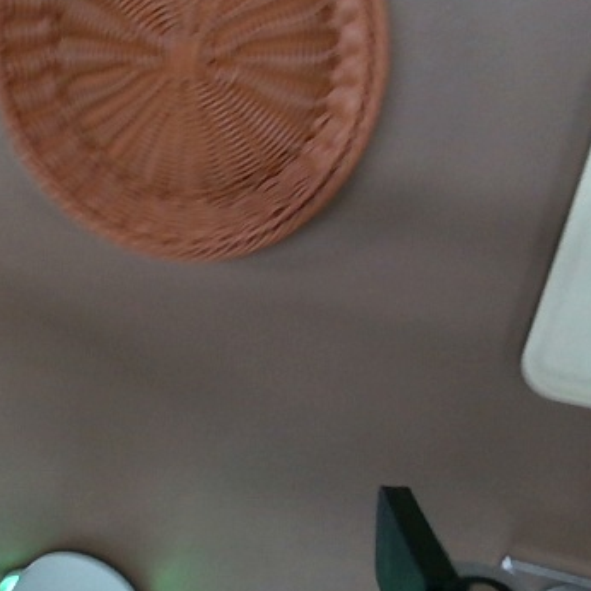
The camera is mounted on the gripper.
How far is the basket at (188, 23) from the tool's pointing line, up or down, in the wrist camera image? Up by 0.187 m.
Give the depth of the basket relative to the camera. 0.484 m.
